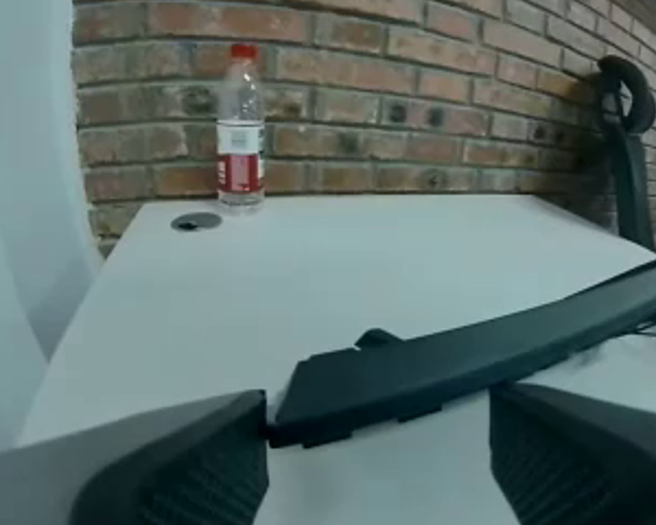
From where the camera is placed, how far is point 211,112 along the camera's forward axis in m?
0.452

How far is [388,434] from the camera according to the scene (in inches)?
7.21

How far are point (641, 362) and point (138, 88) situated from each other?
67.2cm

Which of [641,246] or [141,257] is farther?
[641,246]

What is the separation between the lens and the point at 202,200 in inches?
19.95

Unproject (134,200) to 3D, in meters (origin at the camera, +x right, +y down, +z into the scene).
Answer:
(-0.303, -0.092, 0.482)

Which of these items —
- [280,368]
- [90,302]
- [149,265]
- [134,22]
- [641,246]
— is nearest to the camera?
[280,368]

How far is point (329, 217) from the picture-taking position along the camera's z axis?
473 mm

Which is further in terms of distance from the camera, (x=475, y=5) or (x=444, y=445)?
(x=475, y=5)

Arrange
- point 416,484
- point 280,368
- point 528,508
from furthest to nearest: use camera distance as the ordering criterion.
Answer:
point 280,368 → point 416,484 → point 528,508

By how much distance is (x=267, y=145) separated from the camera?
1.631ft

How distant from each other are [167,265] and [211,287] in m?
0.067

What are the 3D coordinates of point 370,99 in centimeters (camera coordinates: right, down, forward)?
(6.6, -26.7, 50.0)

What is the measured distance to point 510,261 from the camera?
1.241 feet

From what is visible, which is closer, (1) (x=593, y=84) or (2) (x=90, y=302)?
(2) (x=90, y=302)

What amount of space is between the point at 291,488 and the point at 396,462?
5.7 centimetres

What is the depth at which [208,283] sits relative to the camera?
1.029 ft

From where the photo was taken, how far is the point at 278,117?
47.9 centimetres

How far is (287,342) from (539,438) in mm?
206

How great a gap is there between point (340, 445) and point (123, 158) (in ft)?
1.595

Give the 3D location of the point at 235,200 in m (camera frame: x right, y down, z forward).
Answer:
(-0.126, -0.083, 0.440)

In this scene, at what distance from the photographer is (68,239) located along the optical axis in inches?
16.60

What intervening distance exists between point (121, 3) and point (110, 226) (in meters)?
0.330
